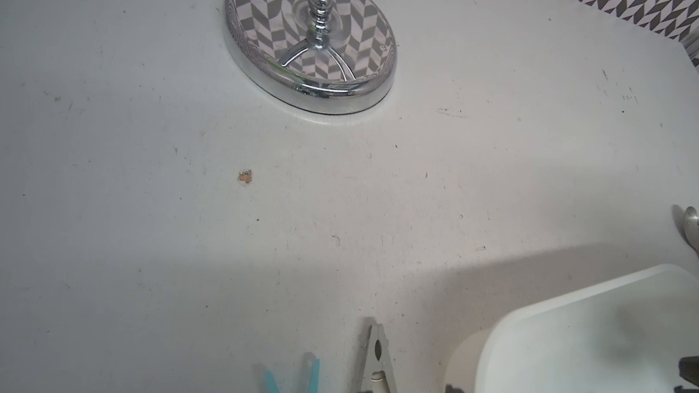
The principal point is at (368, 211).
Question: From the gripper's fingertips, what is the position of the grey clothespin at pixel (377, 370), in inches? Axes: x right, y up, z backward.
Answer: (-0.3, -1.5, -3.8)

